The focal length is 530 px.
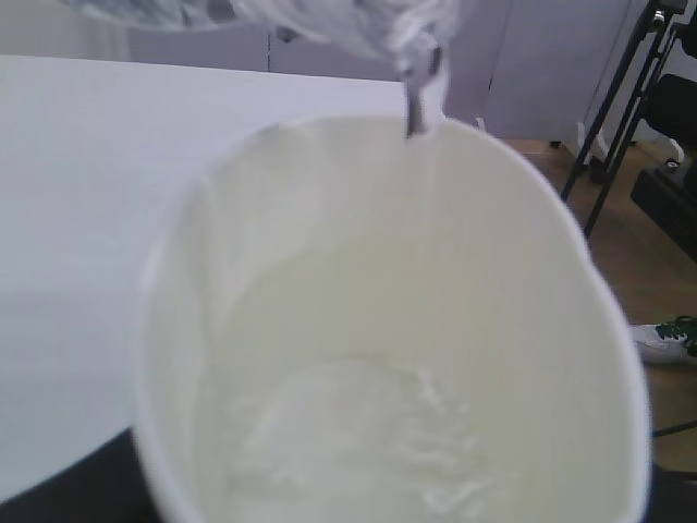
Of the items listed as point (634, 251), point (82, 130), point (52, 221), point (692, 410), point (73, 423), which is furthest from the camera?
point (634, 251)

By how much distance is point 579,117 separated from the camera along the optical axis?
193.7 cm

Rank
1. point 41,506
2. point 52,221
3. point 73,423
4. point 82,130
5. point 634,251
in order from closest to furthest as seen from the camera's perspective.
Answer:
1. point 41,506
2. point 73,423
3. point 52,221
4. point 82,130
5. point 634,251

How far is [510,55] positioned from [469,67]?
0.440ft

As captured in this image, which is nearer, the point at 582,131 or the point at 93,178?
the point at 93,178

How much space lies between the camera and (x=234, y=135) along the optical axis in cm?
40.9

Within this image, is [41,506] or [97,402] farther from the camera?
[97,402]

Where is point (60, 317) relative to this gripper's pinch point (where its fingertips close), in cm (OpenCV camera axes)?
(-13.4, 0.2, 12.6)

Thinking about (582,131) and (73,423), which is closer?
(73,423)

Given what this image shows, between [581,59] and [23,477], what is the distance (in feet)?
6.43

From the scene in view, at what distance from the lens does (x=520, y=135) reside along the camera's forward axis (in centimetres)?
194.4

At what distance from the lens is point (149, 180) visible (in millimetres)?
347

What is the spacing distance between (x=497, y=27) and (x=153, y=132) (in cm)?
151.8

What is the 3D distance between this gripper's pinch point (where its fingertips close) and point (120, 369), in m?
0.15

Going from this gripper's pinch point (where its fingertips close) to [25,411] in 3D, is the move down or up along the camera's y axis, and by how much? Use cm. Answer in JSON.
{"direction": "down", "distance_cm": 3.2}

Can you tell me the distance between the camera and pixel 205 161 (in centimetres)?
37.3

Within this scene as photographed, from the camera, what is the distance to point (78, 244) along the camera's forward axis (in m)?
0.29

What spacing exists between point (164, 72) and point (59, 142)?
0.507 ft

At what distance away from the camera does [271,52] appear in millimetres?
1401

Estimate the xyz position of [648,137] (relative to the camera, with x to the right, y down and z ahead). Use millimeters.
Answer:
(1228, -434, 2213)

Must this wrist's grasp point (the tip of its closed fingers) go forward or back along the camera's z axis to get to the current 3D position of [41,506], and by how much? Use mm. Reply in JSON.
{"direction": "back", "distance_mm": 57}

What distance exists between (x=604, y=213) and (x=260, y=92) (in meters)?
1.60

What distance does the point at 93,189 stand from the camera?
332mm

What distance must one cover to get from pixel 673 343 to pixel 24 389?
1.40 meters

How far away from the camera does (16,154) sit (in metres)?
0.35

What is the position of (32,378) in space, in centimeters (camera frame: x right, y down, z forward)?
(-12.8, 5.5, 21.9)

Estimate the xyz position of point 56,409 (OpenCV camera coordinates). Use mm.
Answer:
(-113, 64, 210)
